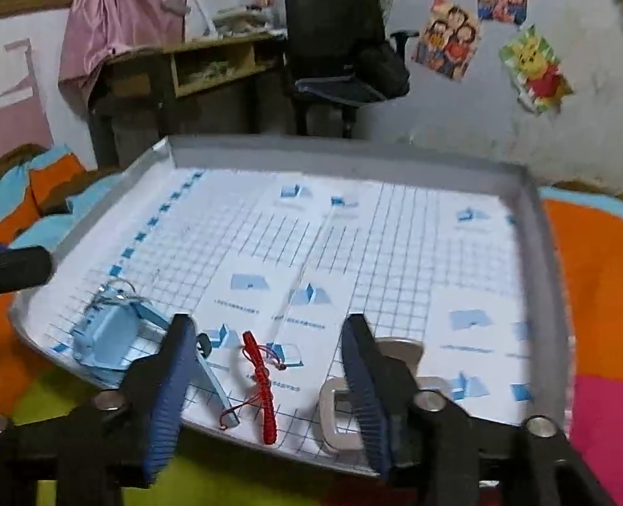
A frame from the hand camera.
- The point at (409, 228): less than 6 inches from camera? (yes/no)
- no
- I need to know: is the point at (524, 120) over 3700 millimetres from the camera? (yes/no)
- no
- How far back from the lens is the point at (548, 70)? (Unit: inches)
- 61.6 inches
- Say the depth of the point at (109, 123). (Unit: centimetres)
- 114.9 centimetres
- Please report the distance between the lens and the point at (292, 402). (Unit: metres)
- 0.202 metres
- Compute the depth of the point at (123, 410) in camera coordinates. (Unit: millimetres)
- 73 millimetres
